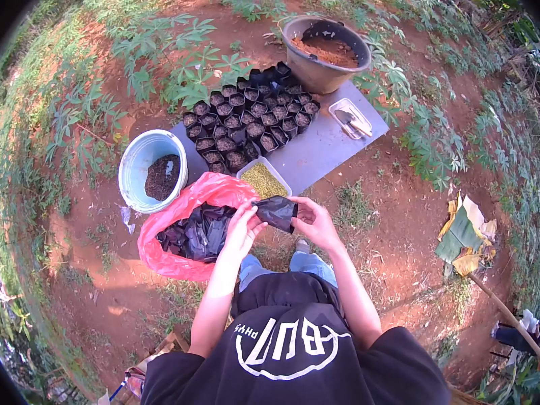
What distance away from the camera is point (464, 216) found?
1492 millimetres

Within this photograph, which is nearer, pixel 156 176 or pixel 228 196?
pixel 228 196

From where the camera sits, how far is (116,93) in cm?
173.0

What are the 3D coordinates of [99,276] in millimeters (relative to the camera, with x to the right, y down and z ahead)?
(-1574, 652, 1325)

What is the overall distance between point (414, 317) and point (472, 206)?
142.4cm

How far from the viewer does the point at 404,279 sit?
1510mm

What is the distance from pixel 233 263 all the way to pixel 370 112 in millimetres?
778

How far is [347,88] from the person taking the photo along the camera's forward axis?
2.516 ft

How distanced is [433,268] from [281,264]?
1.561 meters

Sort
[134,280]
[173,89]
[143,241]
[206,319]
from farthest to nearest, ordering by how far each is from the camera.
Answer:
1. [134,280]
2. [173,89]
3. [143,241]
4. [206,319]

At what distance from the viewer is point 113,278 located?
54.21 inches

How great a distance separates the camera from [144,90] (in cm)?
112.7

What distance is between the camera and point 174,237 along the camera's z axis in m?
0.651

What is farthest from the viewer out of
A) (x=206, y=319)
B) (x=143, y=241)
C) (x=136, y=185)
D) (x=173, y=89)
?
(x=173, y=89)

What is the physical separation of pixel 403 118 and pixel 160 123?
7.189ft

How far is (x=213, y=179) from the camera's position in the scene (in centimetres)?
58.8

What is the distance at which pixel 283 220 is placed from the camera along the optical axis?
440mm

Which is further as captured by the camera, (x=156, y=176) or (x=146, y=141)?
(x=156, y=176)

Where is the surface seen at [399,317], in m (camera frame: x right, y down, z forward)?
(1.210, 1.081, 1.454)

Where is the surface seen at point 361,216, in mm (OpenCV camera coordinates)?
(705, 103, 1486)

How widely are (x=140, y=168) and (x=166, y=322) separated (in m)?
1.340

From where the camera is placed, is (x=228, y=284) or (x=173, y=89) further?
(x=173, y=89)

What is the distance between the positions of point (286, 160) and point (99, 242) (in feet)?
5.924
